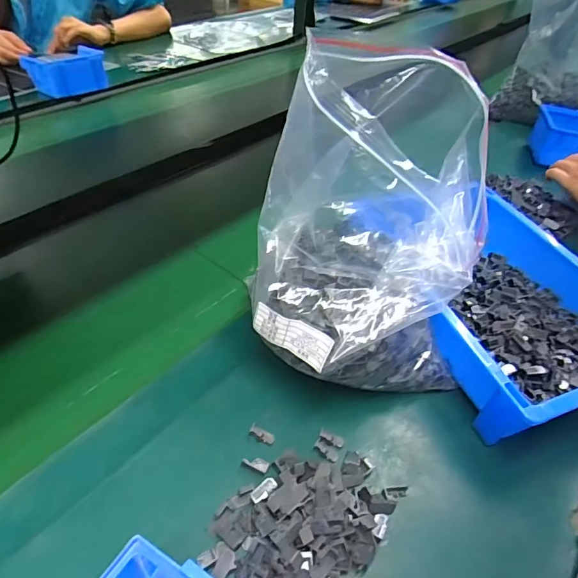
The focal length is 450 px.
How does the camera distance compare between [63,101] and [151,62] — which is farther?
[151,62]

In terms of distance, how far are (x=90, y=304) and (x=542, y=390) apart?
1.541 ft

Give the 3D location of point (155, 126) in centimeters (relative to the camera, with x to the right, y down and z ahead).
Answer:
(-29.0, -35.5, 97.3)

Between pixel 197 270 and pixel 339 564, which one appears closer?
pixel 339 564

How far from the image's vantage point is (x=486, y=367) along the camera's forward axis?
0.376 metres

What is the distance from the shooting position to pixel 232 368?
1.403 ft

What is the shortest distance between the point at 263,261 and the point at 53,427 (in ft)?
0.755

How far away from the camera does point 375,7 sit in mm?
1813

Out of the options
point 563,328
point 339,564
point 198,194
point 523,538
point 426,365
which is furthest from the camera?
point 198,194

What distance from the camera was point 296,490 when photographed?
1.096 ft

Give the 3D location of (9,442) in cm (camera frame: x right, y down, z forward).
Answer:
(-23.2, 12.7, 37.0)

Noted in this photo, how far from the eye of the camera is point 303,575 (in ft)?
0.987

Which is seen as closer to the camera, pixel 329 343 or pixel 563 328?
pixel 329 343

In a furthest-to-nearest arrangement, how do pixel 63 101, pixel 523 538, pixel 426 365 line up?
pixel 63 101, pixel 426 365, pixel 523 538

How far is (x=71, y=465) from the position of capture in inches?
13.86

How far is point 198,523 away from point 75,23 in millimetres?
1211

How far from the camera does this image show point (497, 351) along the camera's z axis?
0.445 metres

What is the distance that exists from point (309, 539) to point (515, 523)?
0.175m

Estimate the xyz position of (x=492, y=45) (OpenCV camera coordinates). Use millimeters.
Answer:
(1002, -1204, 2205)

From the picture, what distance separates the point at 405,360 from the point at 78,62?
2.769 feet

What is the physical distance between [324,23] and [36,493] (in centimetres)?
165.7

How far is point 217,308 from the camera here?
496mm

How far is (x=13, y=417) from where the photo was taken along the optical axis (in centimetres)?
38.5
